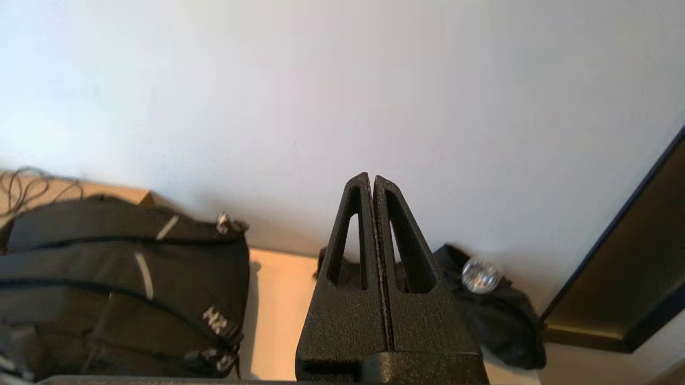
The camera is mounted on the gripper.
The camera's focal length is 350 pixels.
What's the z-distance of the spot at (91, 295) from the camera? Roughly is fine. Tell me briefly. Relative to the camera, the spot at (91, 295) sits at a depth of 50 cm.
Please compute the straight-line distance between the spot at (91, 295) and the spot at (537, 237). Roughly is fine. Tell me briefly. The spot at (91, 295) and the spot at (537, 237) are 83 cm apart.
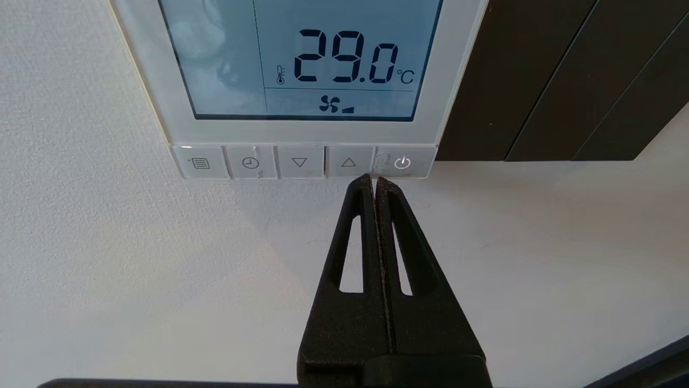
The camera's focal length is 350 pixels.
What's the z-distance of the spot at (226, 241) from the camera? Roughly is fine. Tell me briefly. Relative to the camera, the spot at (226, 241) sits at a depth of 16 cm.
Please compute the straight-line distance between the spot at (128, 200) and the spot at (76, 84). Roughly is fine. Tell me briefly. The spot at (128, 200) and the spot at (76, 84) are 5 cm apart.
